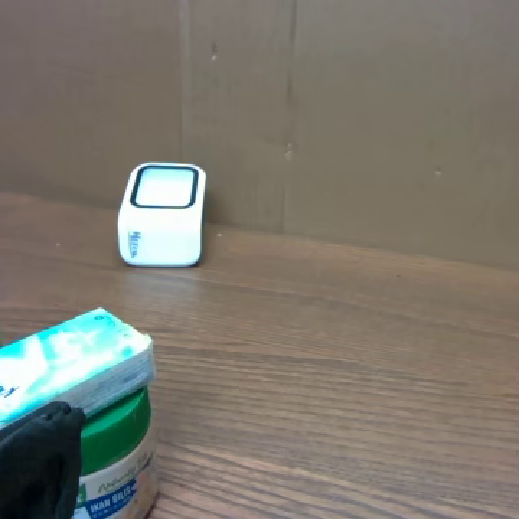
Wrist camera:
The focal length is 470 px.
(1) If you want to line up with the teal Kleenex tissue pack located at (80,365), is it a left or a right move? Reply in plain English.
Solution: For the teal Kleenex tissue pack located at (80,365), it's left.
(2) Depth of the teal Kleenex tissue pack located at (80,365) from the viewer? Reply in plain English.
Solution: The depth is 21.5 cm.
